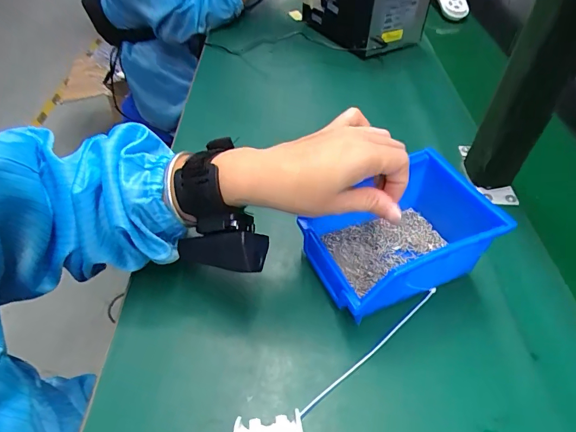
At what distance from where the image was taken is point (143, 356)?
0.310m

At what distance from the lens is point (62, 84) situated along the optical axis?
1.660 m

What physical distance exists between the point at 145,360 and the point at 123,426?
0.047m

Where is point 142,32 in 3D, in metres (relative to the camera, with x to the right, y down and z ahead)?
(-0.287, -0.362, 0.800)

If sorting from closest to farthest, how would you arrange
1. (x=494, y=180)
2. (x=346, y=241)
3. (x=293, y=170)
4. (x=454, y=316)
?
1. (x=293, y=170)
2. (x=454, y=316)
3. (x=346, y=241)
4. (x=494, y=180)

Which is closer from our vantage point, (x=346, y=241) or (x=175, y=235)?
(x=175, y=235)

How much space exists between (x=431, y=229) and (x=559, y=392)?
0.539ft

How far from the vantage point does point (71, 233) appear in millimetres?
309

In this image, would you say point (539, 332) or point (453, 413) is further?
point (539, 332)

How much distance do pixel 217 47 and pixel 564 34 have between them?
49.8 cm

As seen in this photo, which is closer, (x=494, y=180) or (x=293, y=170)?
(x=293, y=170)

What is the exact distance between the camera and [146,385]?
29.6 cm

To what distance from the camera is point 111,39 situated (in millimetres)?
874

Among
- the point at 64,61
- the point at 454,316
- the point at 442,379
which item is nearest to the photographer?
the point at 442,379

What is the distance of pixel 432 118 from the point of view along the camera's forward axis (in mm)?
599

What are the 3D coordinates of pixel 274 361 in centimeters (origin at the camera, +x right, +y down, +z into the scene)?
(-1.1, 11.4, 31.8)

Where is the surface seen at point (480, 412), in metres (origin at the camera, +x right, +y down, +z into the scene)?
(0.137, 0.140, 0.290)

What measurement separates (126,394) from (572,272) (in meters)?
0.466

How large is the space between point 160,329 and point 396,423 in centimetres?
19.1

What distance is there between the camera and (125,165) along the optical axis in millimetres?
304

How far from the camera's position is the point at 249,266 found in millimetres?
309

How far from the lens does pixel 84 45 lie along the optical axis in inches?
65.78

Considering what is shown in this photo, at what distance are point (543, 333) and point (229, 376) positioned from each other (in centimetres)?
25.3
